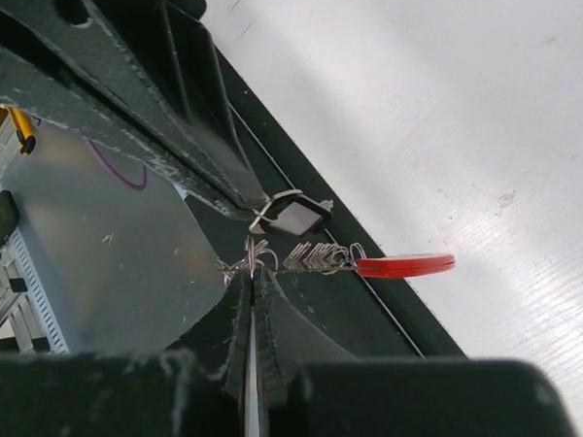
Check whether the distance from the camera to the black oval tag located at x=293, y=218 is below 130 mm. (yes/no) no
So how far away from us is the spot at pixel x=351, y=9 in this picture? 464 mm
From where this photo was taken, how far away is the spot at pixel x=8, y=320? 738 mm
